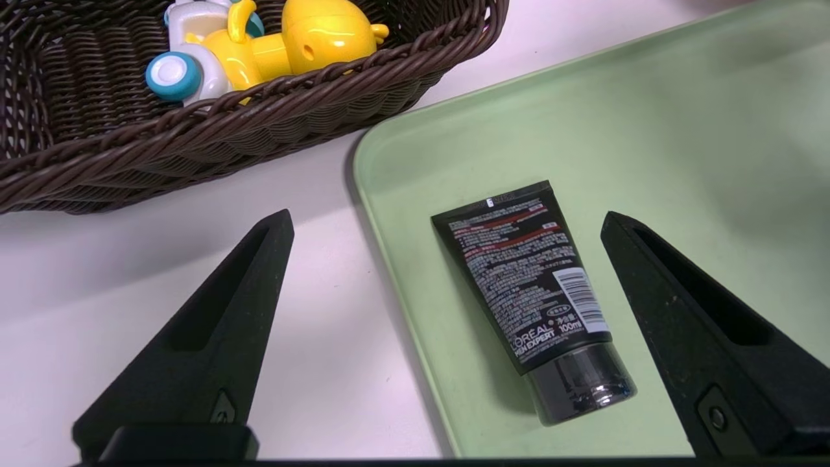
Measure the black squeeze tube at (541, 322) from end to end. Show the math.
True size: about 12.9 cm
Opposite edges: (489, 197), (580, 414)
Size in pixels = sqrt((580 - 489)^2 + (414 - 197)^2) = 235 px
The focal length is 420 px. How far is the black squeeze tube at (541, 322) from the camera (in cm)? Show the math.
Depth = focal length * true size / size in pixels = 420 * 12.9 / 235 = 23.1 cm
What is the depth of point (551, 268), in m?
0.22
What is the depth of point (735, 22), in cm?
30.0
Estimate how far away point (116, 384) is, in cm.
6.7
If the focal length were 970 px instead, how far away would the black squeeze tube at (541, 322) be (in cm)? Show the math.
Depth = focal length * true size / size in pixels = 970 * 12.9 / 235 = 53.2 cm
